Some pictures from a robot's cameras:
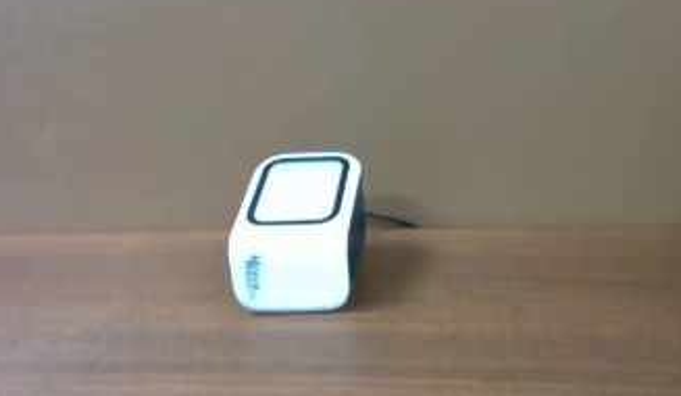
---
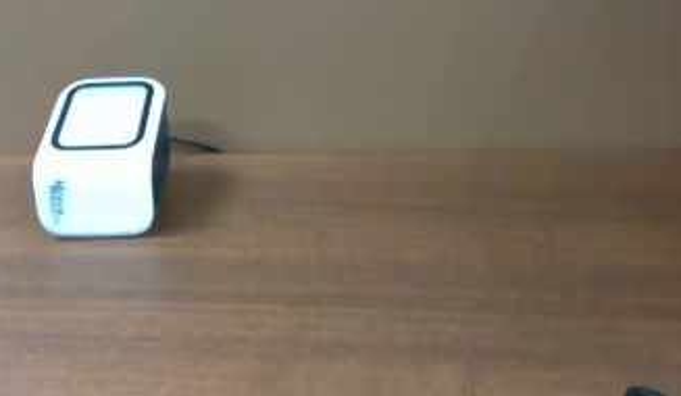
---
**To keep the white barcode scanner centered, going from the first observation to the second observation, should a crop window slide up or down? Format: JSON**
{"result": "up"}

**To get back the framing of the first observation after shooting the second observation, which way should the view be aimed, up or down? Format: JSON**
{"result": "up"}

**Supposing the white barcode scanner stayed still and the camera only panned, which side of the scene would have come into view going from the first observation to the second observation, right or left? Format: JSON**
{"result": "right"}

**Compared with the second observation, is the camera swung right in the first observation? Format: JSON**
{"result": "no"}

